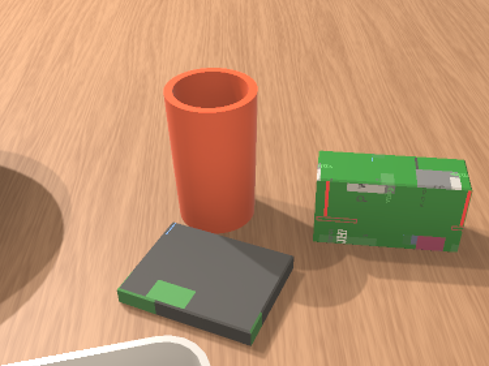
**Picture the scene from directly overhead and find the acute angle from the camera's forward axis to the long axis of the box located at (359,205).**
81°.

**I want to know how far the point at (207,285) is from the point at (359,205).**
8 cm.

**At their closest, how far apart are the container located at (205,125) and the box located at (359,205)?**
3 cm.

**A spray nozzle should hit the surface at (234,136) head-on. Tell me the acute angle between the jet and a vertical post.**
88°.

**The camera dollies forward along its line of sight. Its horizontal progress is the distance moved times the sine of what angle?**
53°.

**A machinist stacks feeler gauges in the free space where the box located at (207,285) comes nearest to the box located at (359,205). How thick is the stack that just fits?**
2 cm.

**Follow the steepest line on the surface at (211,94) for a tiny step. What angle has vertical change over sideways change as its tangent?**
89°.

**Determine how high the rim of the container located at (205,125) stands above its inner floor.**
7 cm.

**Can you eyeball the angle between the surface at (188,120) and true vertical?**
1°.

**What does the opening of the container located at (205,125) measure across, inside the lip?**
3 cm.

